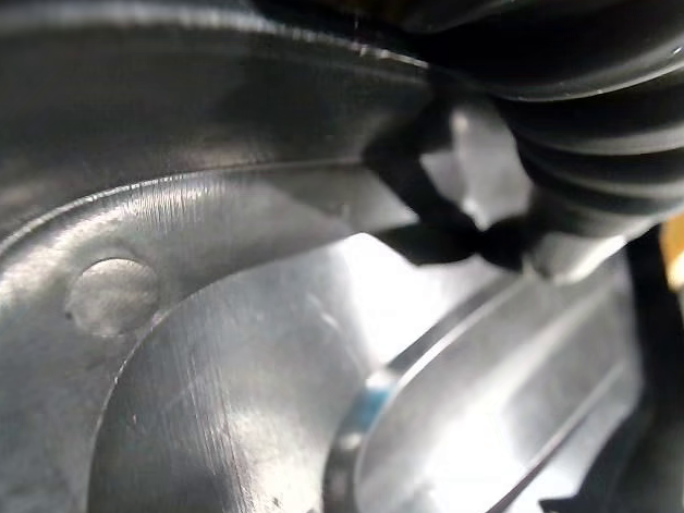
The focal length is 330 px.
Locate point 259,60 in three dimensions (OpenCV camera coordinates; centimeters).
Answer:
(-1.3, -3.2, 5.6)

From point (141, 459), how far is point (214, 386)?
17mm

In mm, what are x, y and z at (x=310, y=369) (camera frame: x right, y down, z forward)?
(-8, 28, 81)

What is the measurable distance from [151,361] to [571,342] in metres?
0.150

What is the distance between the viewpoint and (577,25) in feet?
0.129

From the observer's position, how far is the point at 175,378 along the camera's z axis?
69mm

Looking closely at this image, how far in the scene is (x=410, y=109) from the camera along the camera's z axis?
7.6 cm

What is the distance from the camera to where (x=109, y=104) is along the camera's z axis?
0.054 meters

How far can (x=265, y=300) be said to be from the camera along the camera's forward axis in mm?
78

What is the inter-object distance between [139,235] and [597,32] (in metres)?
0.079

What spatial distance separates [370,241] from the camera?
0.299 feet

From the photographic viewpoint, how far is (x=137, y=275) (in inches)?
2.67

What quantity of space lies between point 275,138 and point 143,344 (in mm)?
50

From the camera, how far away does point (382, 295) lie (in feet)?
0.302

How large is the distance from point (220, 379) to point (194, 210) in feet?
0.120

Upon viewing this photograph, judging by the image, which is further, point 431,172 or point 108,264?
point 431,172

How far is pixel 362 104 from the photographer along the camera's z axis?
69 mm

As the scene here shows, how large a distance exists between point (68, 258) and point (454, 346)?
100mm

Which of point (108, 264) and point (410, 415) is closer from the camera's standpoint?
point (108, 264)

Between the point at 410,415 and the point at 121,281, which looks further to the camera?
the point at 410,415

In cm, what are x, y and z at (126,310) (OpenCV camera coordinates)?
(-4.2, 1.1, 6.7)
